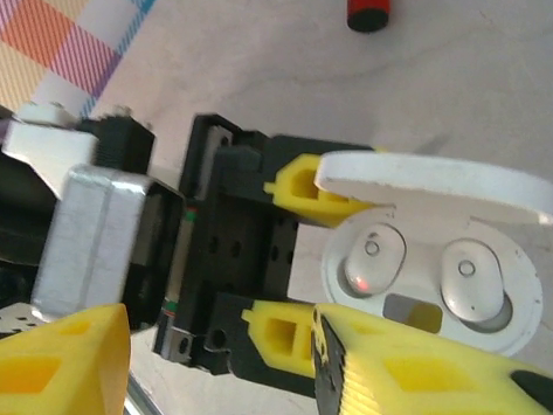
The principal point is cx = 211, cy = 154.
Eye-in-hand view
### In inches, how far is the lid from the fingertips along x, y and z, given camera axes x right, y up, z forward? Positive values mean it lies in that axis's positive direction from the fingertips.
2.3, 1.1, 0.4

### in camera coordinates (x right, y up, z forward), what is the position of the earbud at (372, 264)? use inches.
1.9, -1.3, 5.5

